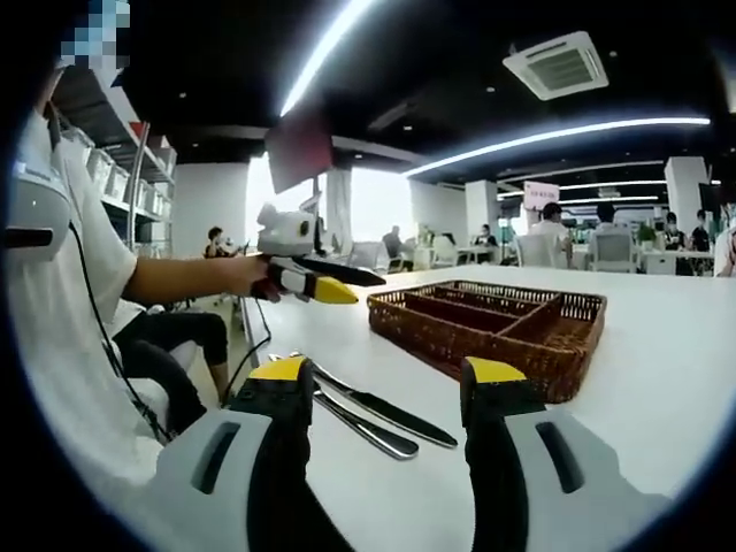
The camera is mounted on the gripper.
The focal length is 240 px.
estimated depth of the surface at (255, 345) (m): 0.30
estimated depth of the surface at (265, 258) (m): 0.33
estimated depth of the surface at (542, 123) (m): 2.60
